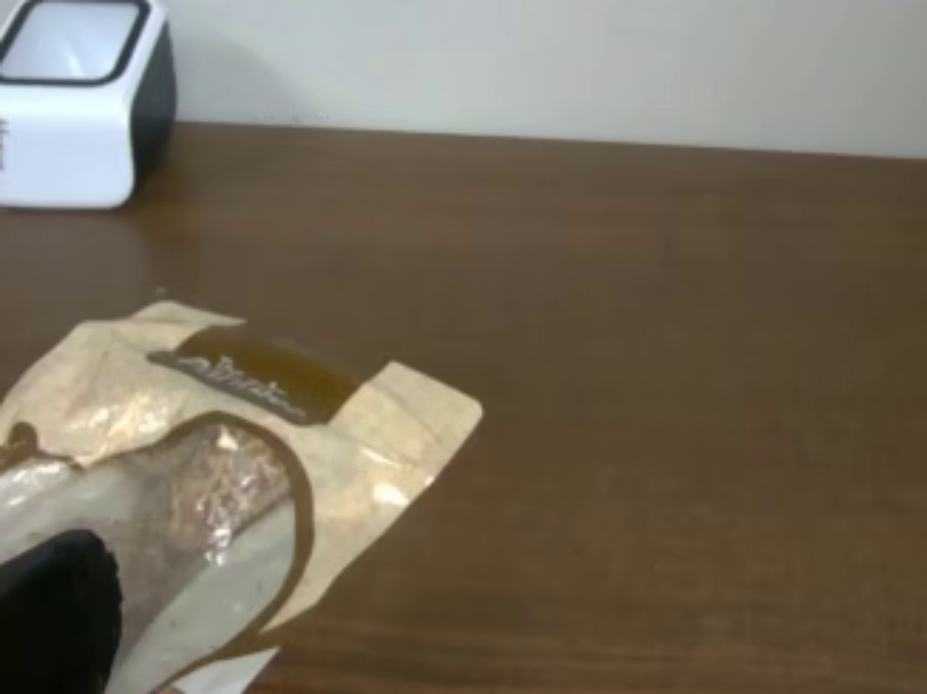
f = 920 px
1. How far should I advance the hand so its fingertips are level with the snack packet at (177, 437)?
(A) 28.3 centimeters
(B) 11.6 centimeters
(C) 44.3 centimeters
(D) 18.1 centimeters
(D) 18.1 centimeters
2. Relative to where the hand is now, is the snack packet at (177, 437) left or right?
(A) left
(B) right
(A) left
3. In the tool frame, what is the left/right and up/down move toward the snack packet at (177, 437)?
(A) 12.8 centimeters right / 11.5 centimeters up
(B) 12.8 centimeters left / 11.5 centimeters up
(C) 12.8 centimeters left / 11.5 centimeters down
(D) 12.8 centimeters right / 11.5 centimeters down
(C) 12.8 centimeters left / 11.5 centimeters down
